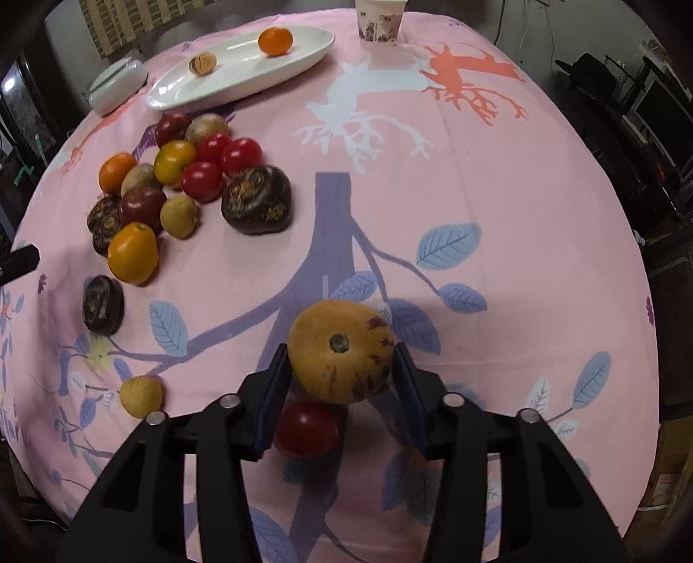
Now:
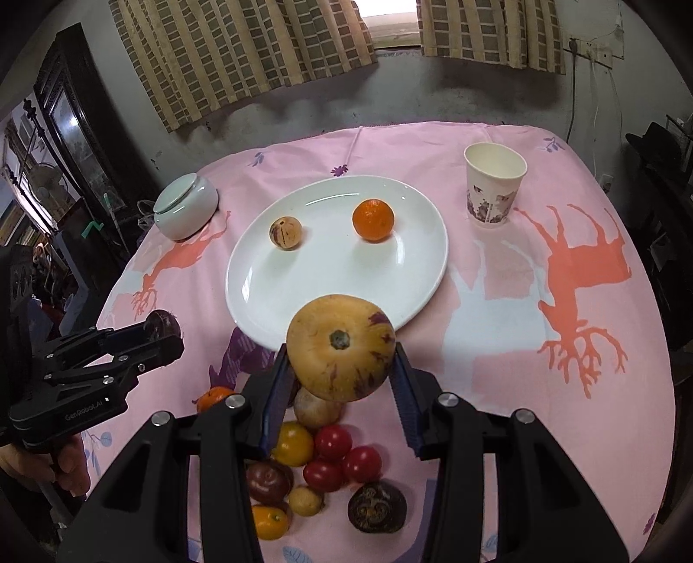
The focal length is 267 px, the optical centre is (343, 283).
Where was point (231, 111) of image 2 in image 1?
[163, 31]
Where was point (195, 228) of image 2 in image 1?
[123, 99]
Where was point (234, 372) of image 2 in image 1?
[140, 154]
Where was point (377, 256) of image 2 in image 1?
[276, 62]
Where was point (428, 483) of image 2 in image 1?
[317, 176]
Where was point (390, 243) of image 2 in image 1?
[288, 56]
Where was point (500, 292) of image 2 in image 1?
[382, 67]
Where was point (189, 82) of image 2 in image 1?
[129, 7]
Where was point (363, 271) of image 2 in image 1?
[262, 69]
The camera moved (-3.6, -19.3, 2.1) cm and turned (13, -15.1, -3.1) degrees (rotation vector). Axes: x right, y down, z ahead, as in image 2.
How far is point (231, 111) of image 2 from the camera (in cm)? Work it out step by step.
Match in image 1: (163, 31)
Lens distortion: too large to triangulate
Depth ≈ 87.0 cm
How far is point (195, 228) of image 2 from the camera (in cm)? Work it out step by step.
Match in image 1: (123, 99)
Lens distortion: too large to triangulate
Depth ≈ 43.5 cm
